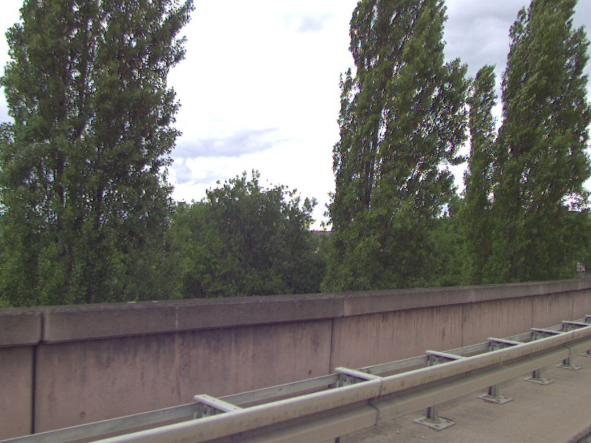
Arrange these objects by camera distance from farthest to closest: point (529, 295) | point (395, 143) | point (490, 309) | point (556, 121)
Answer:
point (556, 121) > point (395, 143) > point (529, 295) > point (490, 309)

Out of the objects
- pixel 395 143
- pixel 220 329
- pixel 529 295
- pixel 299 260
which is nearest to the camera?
pixel 220 329

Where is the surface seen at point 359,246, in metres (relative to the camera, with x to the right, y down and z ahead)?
(2.03, 0.80, 18.87)

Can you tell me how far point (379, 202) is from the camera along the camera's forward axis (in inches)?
787

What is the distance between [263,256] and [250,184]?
4.69 metres

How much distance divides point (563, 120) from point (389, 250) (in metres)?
13.3

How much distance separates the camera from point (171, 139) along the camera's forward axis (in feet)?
42.6

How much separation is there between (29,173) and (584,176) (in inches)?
929

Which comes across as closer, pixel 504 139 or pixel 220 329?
pixel 220 329

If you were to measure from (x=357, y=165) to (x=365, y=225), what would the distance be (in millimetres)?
2400

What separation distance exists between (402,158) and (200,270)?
15.8 meters

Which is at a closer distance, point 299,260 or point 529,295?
point 529,295

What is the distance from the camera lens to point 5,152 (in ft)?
41.4

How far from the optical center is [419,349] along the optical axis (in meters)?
6.91

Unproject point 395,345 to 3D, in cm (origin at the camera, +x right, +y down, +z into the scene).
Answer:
(110, 135, 646)

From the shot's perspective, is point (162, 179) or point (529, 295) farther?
point (162, 179)

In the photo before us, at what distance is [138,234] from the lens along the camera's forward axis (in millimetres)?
12939

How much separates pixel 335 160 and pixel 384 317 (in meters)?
16.4

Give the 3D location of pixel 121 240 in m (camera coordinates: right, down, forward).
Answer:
(-4.07, 0.40, 12.86)

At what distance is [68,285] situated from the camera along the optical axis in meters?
12.0

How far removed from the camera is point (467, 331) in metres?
7.94

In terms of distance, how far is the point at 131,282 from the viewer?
12.7 meters

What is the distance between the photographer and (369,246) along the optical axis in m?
19.2
